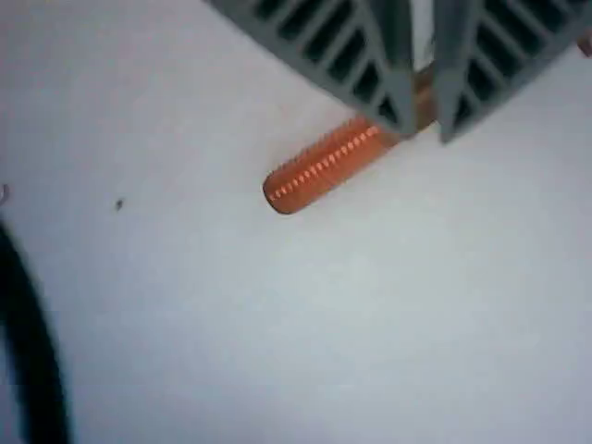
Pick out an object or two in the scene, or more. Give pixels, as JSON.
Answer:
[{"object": "copper-orange threaded bolt", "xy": [325, 167]}, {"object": "white paper", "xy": [277, 325]}]

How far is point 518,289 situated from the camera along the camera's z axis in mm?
178

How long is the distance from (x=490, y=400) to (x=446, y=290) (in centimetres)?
4.4

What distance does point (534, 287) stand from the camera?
17.8cm

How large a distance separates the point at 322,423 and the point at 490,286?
90mm

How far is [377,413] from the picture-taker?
0.158 m

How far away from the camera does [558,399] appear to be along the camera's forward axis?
16.0cm

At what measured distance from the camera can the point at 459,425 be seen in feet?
0.512

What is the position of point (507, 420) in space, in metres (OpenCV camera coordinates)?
(0.082, 0.076, 0.157)

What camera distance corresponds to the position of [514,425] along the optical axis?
6.13 inches

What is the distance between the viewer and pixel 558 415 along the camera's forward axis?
15.7 centimetres

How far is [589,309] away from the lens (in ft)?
0.573

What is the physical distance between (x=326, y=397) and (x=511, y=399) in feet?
0.228

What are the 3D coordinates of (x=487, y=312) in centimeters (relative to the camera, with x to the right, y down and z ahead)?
(8.3, 3.9, 17.4)
